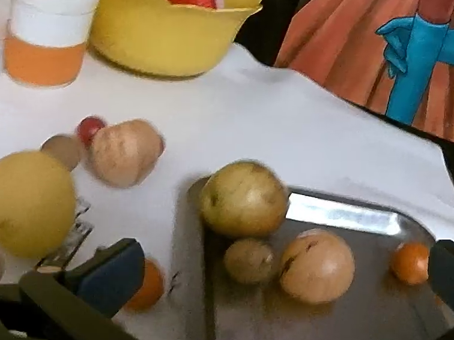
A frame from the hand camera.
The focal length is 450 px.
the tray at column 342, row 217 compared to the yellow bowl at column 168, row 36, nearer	tray
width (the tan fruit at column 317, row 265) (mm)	46
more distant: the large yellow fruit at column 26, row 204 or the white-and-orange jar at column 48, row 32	white-and-orange jar
